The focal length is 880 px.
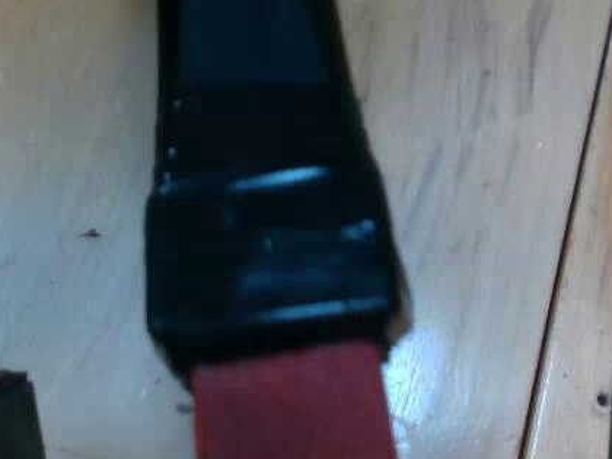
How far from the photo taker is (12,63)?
0.823ft

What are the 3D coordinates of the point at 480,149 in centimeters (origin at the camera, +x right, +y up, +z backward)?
(4.8, 2.2, -24.5)

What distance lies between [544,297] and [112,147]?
0.123 metres

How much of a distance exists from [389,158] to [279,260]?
0.160 m

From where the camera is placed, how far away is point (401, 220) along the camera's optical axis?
239 mm

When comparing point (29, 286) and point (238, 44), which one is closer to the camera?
point (238, 44)

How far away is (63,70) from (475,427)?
0.149 metres

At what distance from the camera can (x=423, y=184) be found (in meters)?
0.242

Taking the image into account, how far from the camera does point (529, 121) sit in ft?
0.813

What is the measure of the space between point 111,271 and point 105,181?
0.026 metres

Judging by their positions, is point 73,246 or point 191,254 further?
point 73,246

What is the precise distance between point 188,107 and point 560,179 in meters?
0.168

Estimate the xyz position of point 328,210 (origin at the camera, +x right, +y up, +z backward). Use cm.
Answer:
(0.2, 0.2, -8.9)

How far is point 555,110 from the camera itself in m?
0.249

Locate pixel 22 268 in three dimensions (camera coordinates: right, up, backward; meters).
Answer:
(-0.074, -0.010, -0.233)

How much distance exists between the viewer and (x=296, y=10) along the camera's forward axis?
4.01 inches

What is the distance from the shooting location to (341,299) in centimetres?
8.6

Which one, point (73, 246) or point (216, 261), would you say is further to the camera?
point (73, 246)

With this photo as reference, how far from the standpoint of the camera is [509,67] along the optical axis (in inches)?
9.95

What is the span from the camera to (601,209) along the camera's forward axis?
240mm
